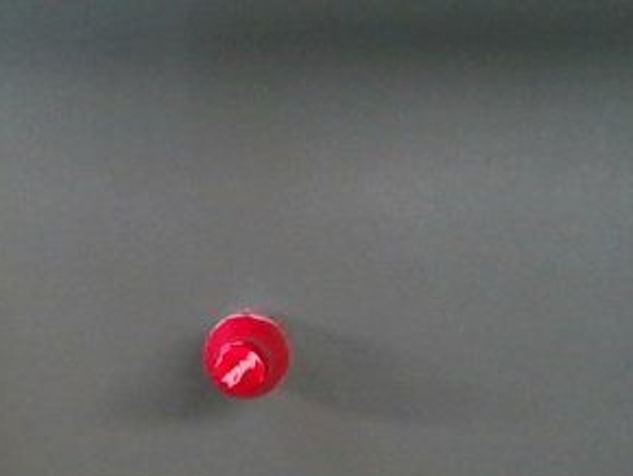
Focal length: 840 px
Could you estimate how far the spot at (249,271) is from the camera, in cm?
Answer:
around 61.3 cm
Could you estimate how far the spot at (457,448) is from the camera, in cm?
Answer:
around 61.1 cm
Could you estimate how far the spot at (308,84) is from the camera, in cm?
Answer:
around 62.3 cm
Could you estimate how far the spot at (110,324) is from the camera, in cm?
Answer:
around 60.7 cm
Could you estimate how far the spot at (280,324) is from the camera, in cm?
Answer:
around 61.1 cm
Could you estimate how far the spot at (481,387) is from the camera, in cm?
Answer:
around 61.4 cm
